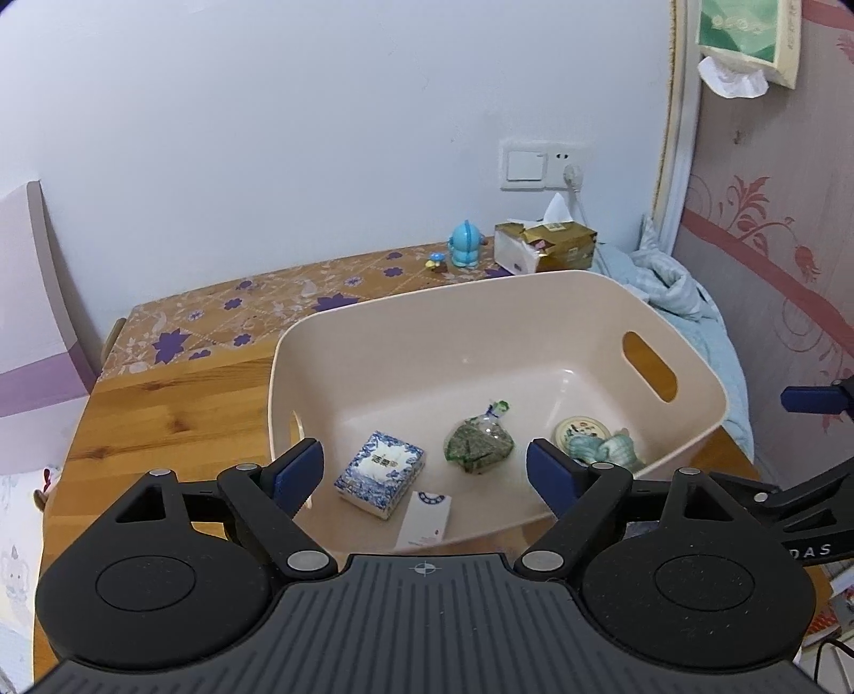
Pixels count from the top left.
### To grasp the blue-and-white box at [379, 474], what opening width is needed? (in m) Leave out the unit.
0.051

